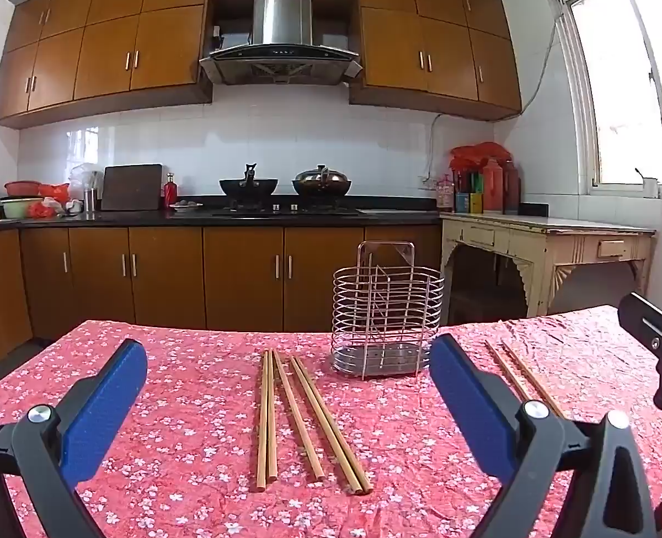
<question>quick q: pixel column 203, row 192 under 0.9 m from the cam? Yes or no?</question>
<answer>No.</answer>
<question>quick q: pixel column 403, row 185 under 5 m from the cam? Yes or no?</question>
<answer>Yes.</answer>
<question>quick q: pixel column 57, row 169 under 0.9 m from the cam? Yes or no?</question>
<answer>No.</answer>
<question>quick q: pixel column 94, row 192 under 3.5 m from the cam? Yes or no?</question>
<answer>Yes.</answer>
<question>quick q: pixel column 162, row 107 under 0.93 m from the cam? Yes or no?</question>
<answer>No.</answer>
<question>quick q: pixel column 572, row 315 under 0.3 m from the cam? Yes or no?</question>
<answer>No.</answer>
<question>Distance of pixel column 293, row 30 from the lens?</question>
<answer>Approx. 1.55 m.</answer>
